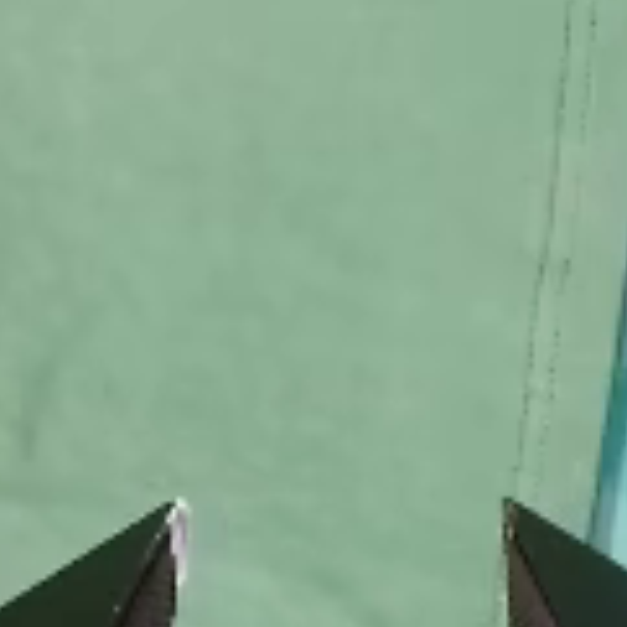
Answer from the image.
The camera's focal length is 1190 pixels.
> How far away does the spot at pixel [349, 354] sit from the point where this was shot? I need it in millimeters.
approx. 363 mm
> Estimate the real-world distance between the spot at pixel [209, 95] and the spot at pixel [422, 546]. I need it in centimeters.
approx. 15.4 cm
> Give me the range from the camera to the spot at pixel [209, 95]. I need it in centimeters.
approx. 37.4 cm
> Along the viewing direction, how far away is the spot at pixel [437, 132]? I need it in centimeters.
approx. 35.3 cm
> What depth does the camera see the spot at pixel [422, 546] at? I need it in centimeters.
approx. 35.8 cm
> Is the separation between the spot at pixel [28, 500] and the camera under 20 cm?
nope
